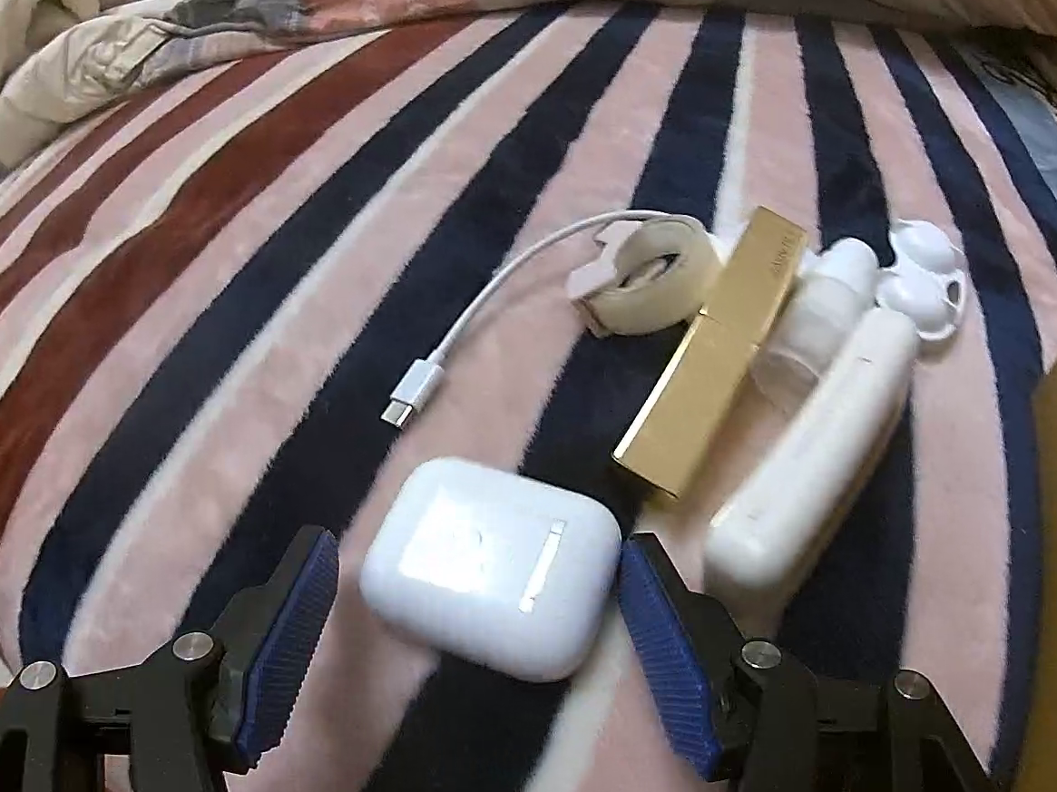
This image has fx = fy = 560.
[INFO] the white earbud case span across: 0.05 m
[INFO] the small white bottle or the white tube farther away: The small white bottle
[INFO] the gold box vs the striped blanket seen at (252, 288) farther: The striped blanket
